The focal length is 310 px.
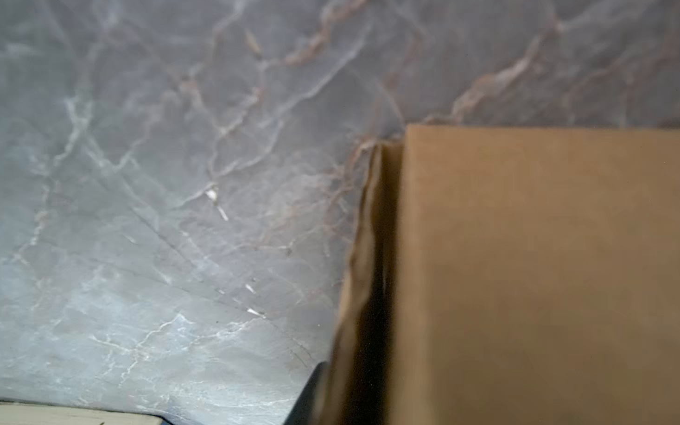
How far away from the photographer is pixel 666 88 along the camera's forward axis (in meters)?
0.040

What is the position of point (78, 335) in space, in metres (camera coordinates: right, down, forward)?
(-0.099, 0.044, 0.133)

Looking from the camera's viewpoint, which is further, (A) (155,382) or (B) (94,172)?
(A) (155,382)

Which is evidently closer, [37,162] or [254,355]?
[37,162]

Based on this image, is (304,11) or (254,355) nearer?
(304,11)

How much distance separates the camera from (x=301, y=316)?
0.100m

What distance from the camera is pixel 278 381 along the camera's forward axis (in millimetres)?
142

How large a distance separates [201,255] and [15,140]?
40 millimetres

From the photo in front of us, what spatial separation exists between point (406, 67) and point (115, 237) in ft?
0.267

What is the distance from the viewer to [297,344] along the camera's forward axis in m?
0.115

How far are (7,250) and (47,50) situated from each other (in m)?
0.070

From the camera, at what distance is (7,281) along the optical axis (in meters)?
0.110

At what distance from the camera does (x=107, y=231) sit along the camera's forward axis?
0.084 meters

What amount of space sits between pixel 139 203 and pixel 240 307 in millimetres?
41

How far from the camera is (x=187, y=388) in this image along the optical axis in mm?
163

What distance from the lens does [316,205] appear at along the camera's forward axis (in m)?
0.067

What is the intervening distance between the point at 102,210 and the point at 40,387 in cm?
17.5

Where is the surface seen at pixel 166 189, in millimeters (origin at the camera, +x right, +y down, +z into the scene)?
(-36, -5, 70)

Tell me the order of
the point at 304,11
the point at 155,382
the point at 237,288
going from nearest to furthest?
the point at 304,11 < the point at 237,288 < the point at 155,382

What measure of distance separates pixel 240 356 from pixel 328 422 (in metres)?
0.096

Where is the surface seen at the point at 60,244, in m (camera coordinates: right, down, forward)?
(-0.072, 0.008, 0.091)

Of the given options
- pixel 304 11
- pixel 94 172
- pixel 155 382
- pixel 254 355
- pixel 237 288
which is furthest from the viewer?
pixel 155 382

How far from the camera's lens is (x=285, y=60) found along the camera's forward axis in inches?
1.87
